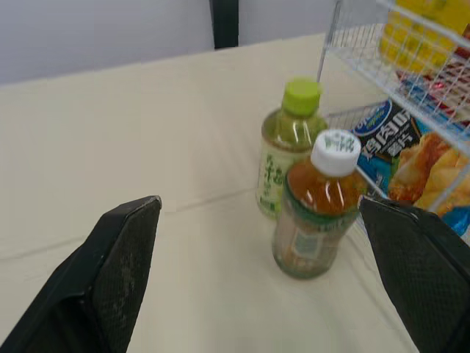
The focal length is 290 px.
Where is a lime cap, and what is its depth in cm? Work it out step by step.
Position in the image: (302, 92)
Edge pixels: (298, 114), (305, 78)
Size in pixels = √((305 - 298)² + (114 - 78)²) = 37 px
True size ≈ 3.2 cm
Distance = focal length × true size / size in pixels = 290 × 3.2 / 37 = 25.1 cm
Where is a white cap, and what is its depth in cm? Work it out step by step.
Position in the image: (336, 147)
Edge pixels: (328, 175), (343, 130)
Size in pixels = √((343 - 328)² + (175 - 130)²) = 47 px
True size ≈ 3.3 cm
Distance = focal length × true size / size in pixels = 290 × 3.3 / 47 = 20.4 cm
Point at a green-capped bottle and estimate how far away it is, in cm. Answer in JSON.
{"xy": [291, 128], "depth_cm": 24.7}
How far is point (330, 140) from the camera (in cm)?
19.1
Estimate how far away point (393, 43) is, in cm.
25.0
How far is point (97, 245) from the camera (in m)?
0.065
